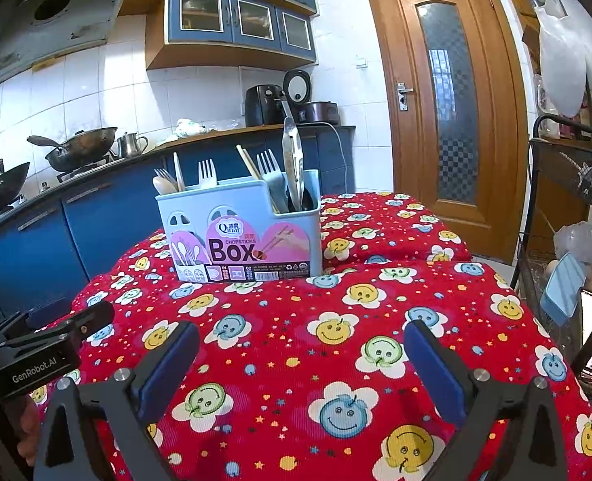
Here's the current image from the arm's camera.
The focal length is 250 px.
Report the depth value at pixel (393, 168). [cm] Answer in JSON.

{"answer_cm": 142.8}

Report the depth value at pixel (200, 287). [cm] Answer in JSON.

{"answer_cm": 26.9}

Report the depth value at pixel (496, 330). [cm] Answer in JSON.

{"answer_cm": 13.7}

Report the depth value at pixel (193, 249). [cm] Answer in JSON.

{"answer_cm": 26.6}

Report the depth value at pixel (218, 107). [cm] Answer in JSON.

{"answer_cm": 131.4}

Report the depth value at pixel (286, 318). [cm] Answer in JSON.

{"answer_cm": 19.8}

